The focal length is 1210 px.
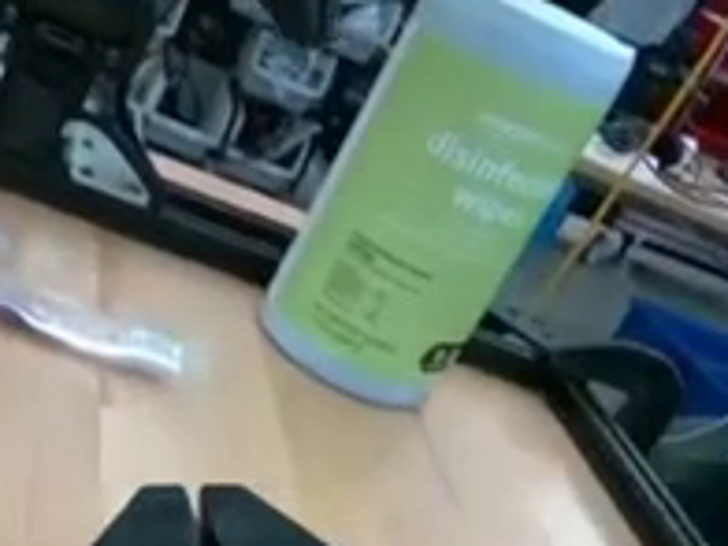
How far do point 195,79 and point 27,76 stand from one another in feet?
5.506

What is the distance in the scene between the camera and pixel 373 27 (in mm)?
2264

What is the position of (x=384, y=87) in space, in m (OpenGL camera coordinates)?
(0.007, 0.093, -0.628)

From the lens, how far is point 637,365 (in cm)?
80.9

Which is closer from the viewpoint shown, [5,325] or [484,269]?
[5,325]

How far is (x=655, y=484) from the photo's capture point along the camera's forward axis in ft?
2.281

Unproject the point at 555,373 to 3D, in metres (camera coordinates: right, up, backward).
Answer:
(0.113, -0.063, -0.795)

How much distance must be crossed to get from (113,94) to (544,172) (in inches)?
9.85

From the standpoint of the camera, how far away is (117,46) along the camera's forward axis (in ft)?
2.180

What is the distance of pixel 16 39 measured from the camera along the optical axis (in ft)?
2.172

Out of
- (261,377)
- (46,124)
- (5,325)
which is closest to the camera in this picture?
(5,325)

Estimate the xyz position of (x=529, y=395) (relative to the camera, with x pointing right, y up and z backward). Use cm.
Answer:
(9.6, -7.6, -78.3)

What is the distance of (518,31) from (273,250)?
0.210m

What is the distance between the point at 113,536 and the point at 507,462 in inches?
23.46

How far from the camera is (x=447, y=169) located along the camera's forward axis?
610 millimetres

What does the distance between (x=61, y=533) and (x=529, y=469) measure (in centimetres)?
32.9

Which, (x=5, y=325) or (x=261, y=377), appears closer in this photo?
(x=5, y=325)

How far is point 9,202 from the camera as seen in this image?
0.655 meters

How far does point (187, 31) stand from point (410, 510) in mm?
1836

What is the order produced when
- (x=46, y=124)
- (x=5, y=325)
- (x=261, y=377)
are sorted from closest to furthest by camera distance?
(x=5, y=325) → (x=261, y=377) → (x=46, y=124)

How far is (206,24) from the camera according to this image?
227.2 centimetres

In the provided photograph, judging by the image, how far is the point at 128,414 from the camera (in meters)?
0.513
